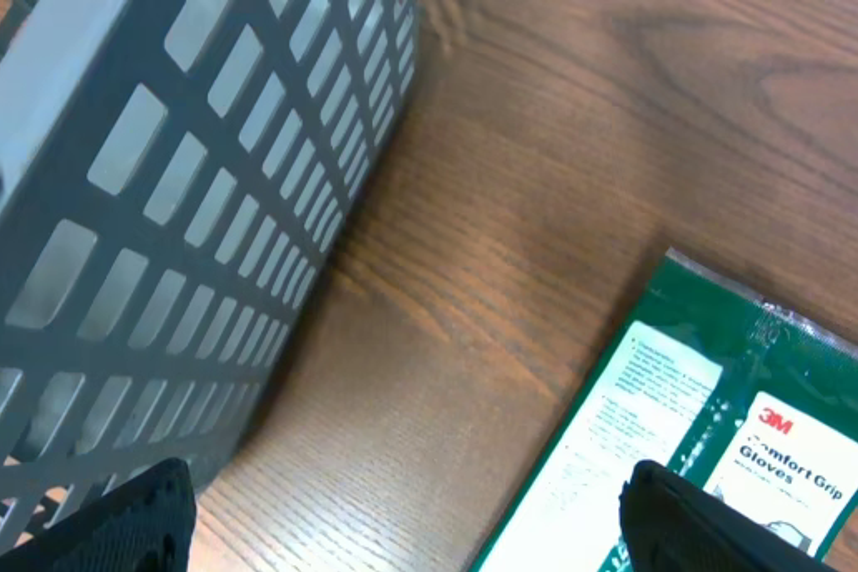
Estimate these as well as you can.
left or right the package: Right
